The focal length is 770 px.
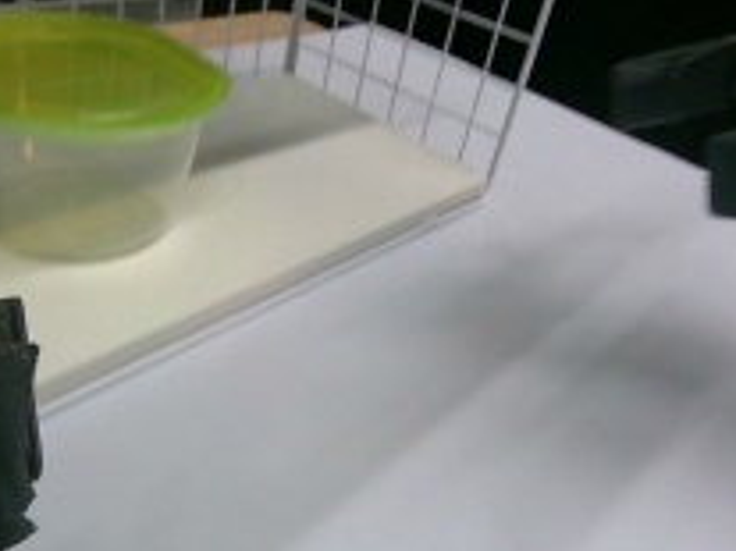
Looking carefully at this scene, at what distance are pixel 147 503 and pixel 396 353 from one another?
0.387 ft

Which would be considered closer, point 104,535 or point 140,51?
point 104,535

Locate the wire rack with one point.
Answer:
(421,1)

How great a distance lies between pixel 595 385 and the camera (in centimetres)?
31.5

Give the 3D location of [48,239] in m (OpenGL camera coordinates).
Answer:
(-0.114, 0.013, -0.271)

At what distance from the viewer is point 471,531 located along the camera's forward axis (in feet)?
0.78

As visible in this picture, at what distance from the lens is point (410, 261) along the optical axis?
1.191ft

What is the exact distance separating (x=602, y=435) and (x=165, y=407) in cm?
16.1

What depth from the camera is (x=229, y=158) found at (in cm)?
37.5

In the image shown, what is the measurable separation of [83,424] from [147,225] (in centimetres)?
8.3

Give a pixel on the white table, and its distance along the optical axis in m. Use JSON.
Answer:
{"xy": [439, 467], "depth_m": 0.258}

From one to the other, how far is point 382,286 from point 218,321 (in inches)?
3.25

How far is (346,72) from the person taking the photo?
53.3 cm

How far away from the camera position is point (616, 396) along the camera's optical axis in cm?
31.2

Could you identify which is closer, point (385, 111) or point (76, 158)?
point (76, 158)

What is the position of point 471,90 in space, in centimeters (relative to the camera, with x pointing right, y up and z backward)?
(7.4, 13.4, -56.9)

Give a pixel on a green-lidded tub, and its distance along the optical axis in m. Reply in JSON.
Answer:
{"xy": [65, 129], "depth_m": 0.233}

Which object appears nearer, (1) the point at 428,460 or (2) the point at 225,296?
(1) the point at 428,460

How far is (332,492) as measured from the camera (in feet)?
0.78

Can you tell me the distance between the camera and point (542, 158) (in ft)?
1.64
